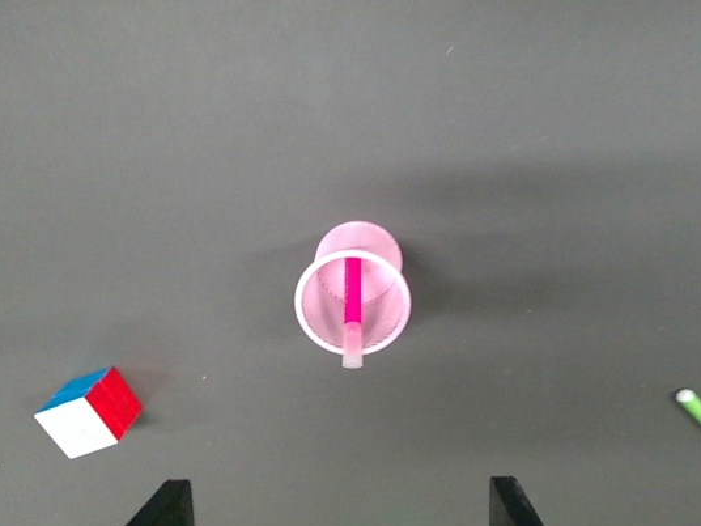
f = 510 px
Input: Can you estimate how wide the pink cup actually is? I need it in centimetres. Return JSON.
Output: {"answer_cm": 8.8}
Input: Need the closer of the green pen and the pink cup to the camera. Return JSON.
Output: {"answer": "pink cup"}
Input: what is distance between the pink cup seen at (326, 317) and the green pen seen at (687, 398)
I need it in centimetres. Return JSON.
Output: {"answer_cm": 39.5}
